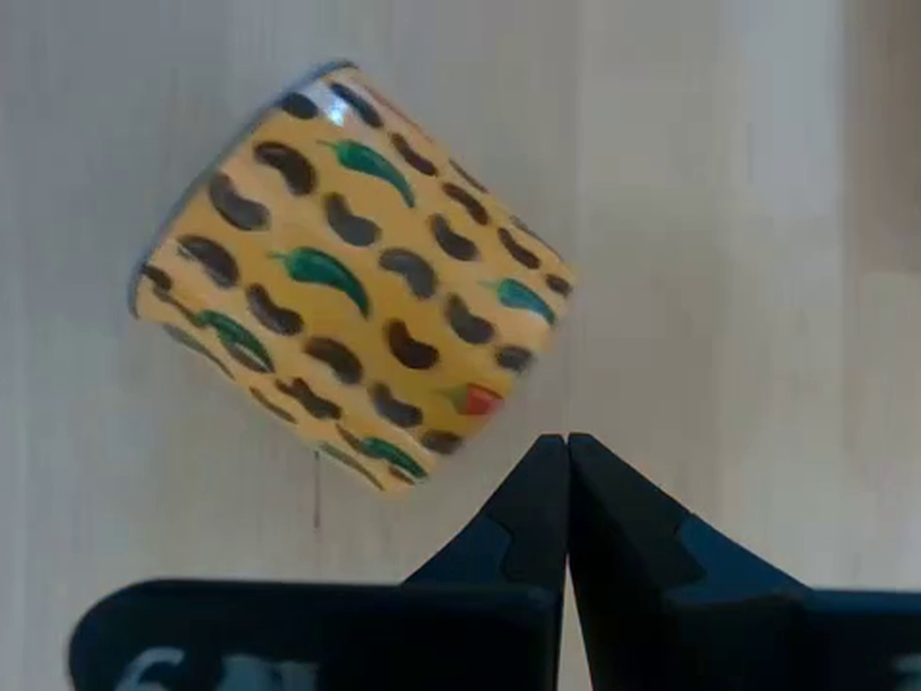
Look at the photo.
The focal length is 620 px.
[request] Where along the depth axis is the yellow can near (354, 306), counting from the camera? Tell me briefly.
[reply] The camera is separated from the yellow can near (354, 306) by 9.7 cm.
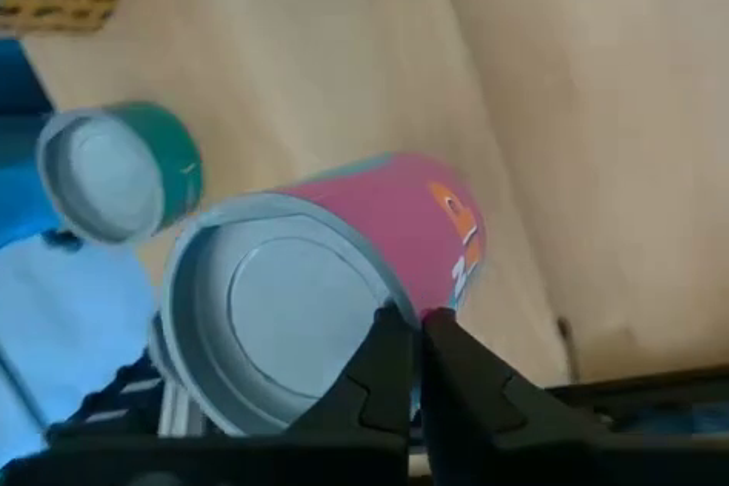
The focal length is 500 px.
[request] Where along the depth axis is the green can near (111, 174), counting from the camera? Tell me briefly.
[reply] The camera is separated from the green can near (111, 174) by 22.4 cm.
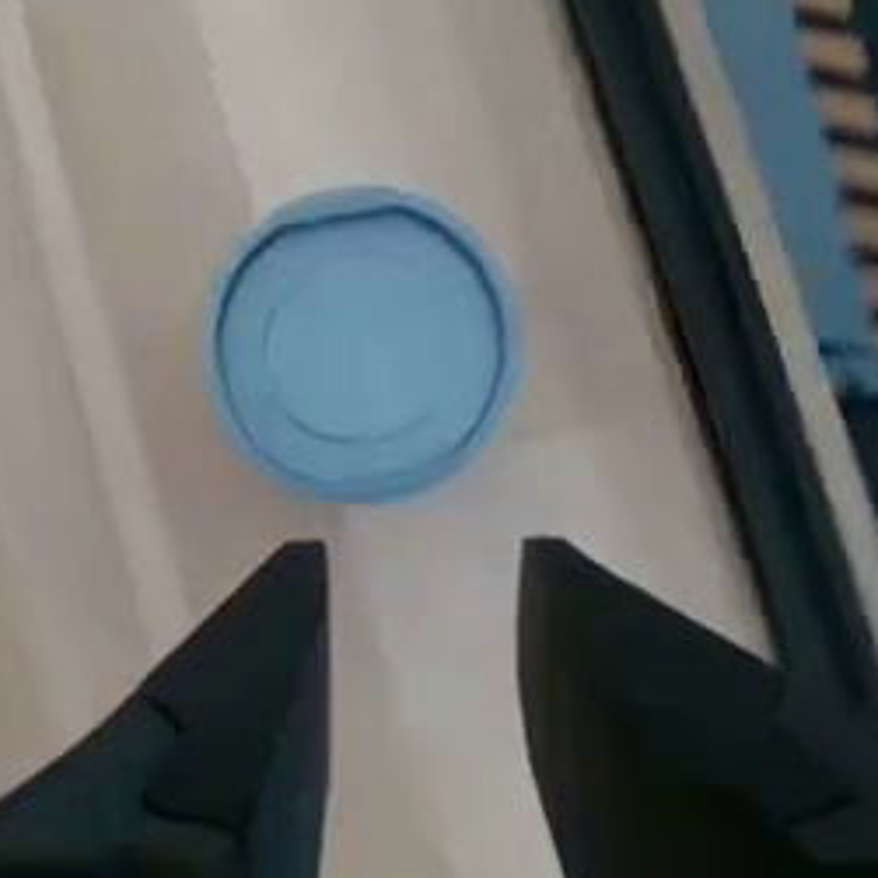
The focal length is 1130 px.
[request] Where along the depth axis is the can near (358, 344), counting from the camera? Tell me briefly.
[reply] The camera is separated from the can near (358, 344) by 23.1 cm.
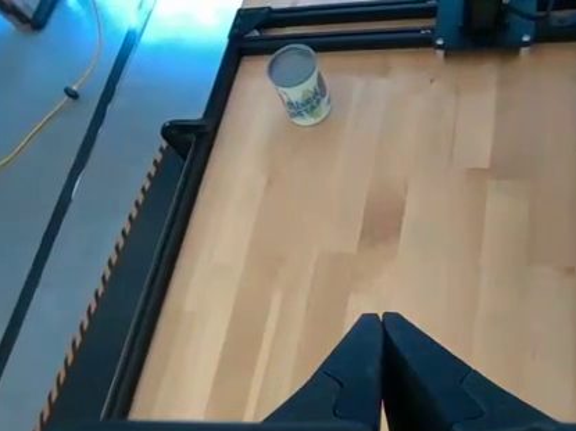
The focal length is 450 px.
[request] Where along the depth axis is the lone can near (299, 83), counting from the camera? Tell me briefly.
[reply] The camera is separated from the lone can near (299, 83) by 54.9 cm.
